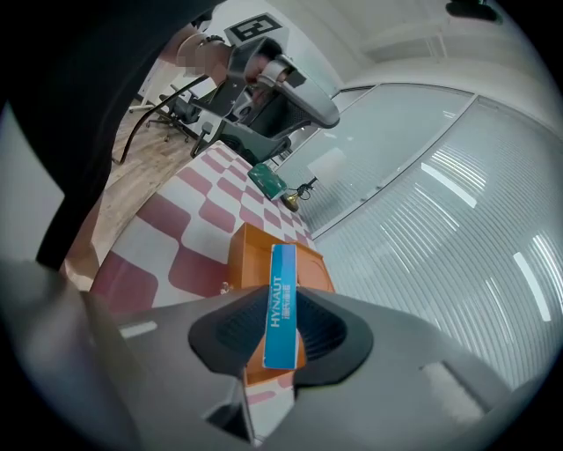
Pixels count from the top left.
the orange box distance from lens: 30.1 centimeters
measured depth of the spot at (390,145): 58.0 centimeters
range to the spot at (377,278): 41.2 centimeters
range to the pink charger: Not visible
